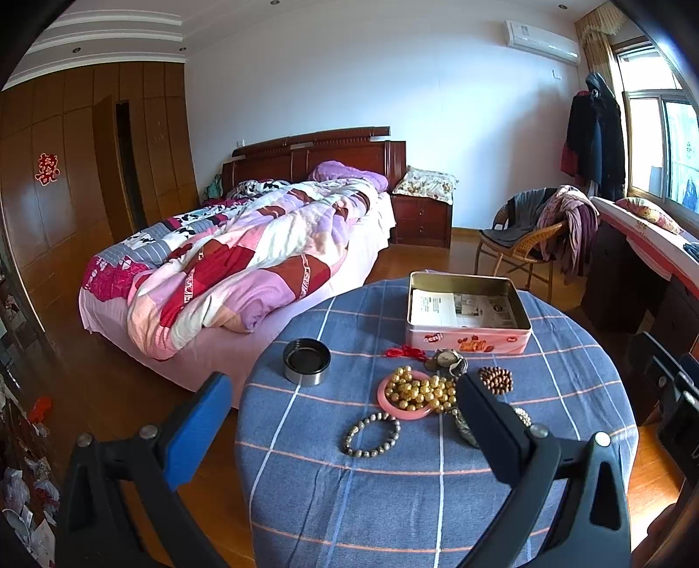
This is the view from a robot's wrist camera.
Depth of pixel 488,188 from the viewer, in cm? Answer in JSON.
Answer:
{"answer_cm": 209.7}
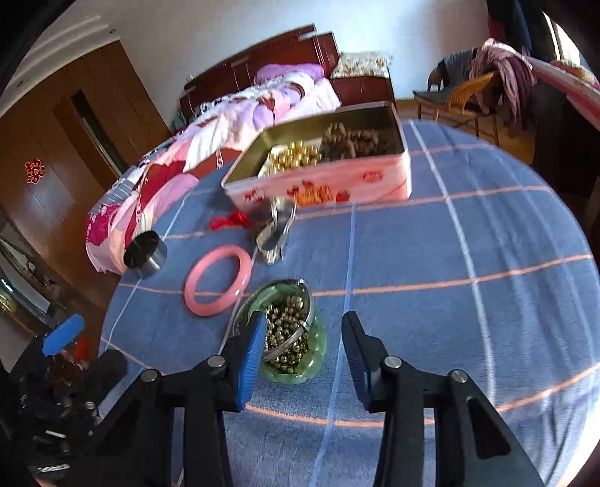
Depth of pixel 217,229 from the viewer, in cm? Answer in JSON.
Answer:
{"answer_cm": 26.4}
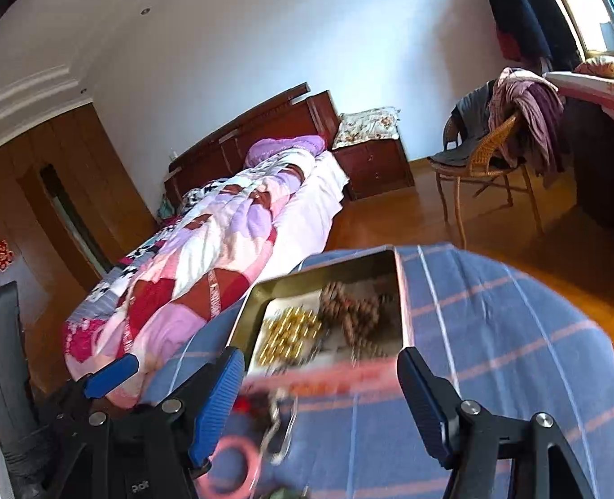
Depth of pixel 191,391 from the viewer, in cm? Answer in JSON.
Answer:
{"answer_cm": 7.9}
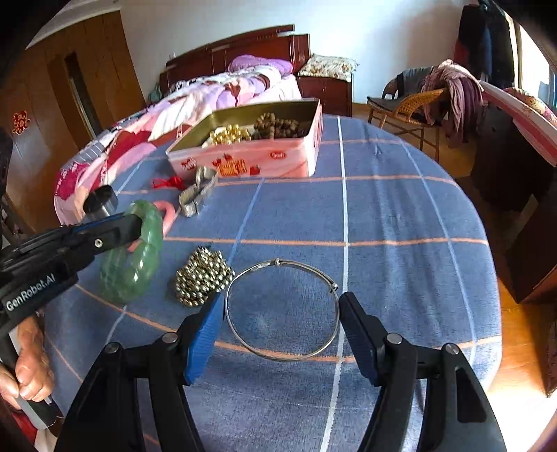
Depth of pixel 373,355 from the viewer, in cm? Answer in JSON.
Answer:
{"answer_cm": 6.5}
